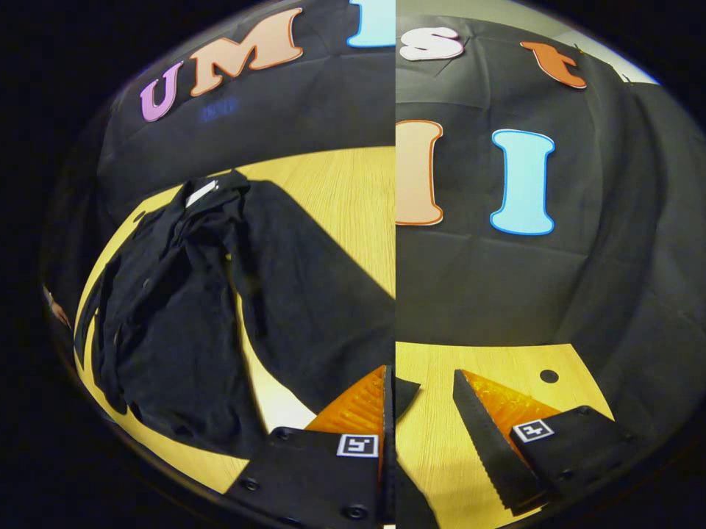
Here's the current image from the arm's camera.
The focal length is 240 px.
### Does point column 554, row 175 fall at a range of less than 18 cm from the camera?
No

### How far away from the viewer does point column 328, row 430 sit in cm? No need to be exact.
7 cm

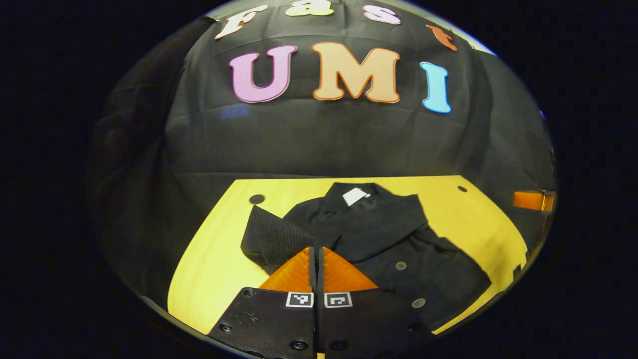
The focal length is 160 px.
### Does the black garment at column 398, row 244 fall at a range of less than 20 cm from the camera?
No

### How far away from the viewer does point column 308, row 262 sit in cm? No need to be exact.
11 cm

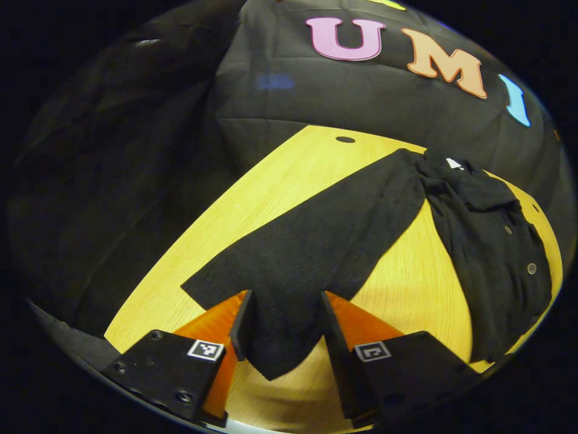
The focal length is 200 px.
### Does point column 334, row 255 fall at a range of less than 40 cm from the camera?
Yes

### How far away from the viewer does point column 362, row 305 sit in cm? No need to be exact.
14 cm

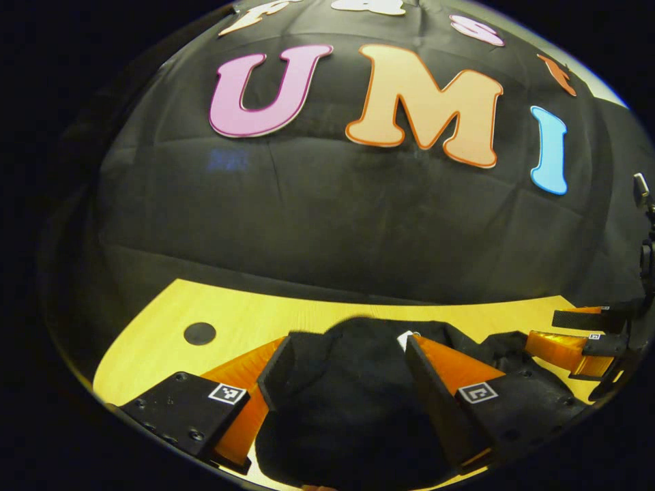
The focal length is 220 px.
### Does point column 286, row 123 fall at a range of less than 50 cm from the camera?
Yes

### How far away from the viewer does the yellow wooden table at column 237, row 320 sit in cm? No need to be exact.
29 cm

